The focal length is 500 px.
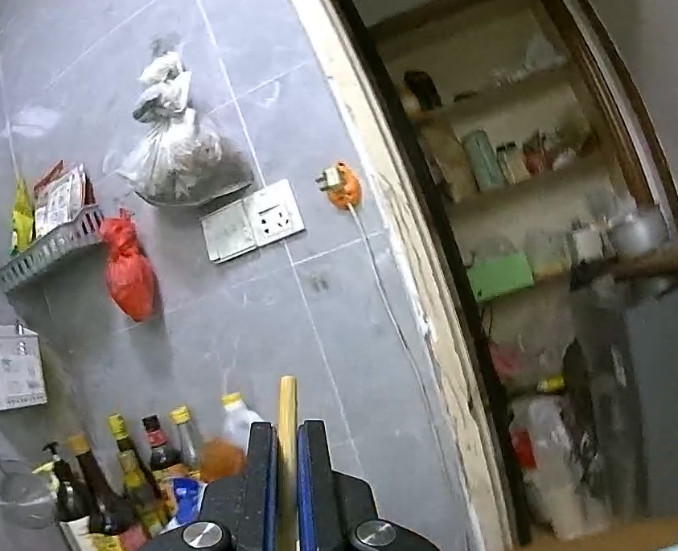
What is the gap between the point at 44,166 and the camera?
3.059 ft

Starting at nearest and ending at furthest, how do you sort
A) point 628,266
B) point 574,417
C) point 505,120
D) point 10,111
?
point 10,111, point 628,266, point 574,417, point 505,120

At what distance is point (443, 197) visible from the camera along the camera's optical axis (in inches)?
76.13

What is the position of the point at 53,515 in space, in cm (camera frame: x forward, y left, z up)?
(71.4, 51.2, -43.6)

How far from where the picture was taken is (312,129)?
0.753 meters

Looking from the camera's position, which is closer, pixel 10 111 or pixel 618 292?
pixel 10 111

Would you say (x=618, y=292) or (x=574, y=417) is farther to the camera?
(x=574, y=417)

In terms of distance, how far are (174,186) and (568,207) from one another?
1.681 meters

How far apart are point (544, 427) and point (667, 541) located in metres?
1.248

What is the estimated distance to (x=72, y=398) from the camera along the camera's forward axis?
91.3cm

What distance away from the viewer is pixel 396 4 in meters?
1.868

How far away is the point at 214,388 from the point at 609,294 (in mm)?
996

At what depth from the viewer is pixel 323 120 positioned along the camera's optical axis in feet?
2.456

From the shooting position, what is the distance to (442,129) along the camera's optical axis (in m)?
1.970

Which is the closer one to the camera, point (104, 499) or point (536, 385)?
point (104, 499)

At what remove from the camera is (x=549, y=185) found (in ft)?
6.253

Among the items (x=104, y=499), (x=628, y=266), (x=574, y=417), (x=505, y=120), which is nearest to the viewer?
(x=104, y=499)

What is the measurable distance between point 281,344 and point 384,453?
0.242m

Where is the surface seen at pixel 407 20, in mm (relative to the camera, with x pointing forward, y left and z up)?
(1881, -313, 1072)

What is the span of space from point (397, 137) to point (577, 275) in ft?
4.058

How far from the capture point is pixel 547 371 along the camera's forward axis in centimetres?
178.3

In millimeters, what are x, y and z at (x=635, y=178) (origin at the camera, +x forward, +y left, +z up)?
(1634, -1149, 383)

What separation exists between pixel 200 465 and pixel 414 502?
374 millimetres
